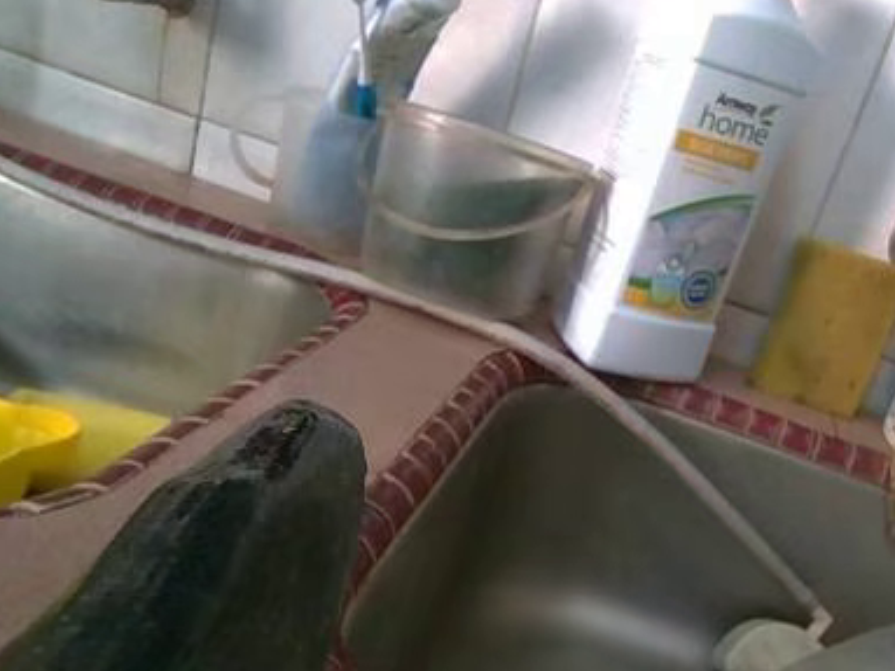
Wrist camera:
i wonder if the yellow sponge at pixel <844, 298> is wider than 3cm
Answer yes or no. Yes
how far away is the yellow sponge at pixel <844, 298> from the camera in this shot 52.5cm
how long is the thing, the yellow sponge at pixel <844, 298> 9.0cm
